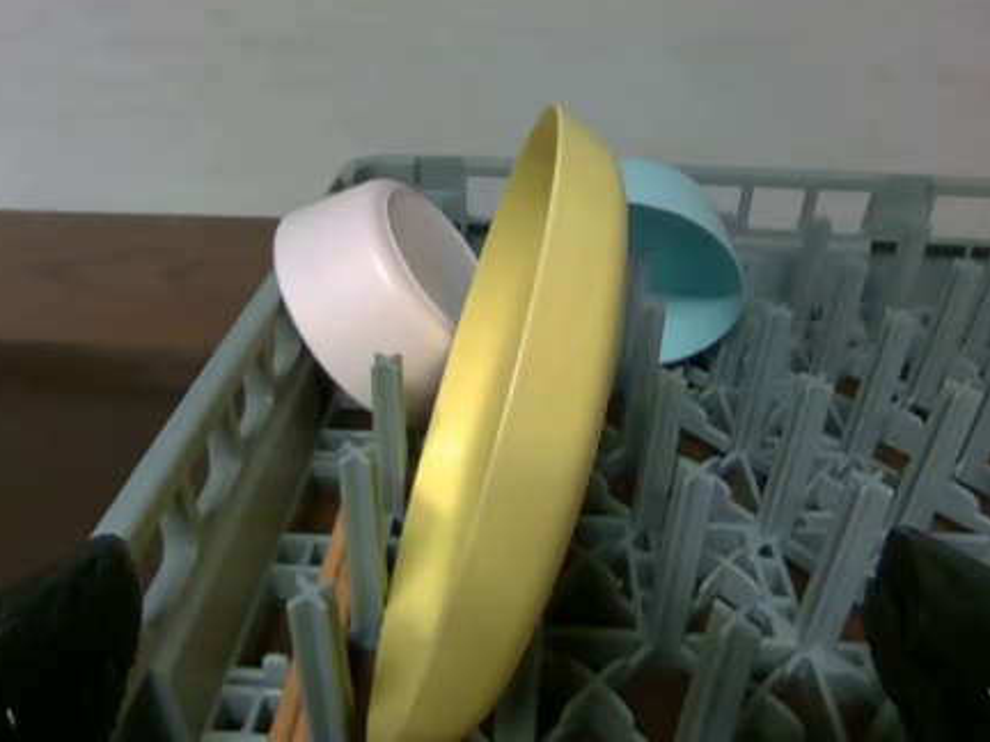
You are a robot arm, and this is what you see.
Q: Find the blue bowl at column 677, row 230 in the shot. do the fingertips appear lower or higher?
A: lower
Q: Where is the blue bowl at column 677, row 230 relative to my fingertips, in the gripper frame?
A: right 83 mm; down 30 mm; forward 256 mm
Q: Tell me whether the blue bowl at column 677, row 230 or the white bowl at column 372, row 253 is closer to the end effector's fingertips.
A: the white bowl
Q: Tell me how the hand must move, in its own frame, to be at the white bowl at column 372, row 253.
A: left 50 mm; down 28 mm; forward 218 mm
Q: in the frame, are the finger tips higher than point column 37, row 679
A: yes
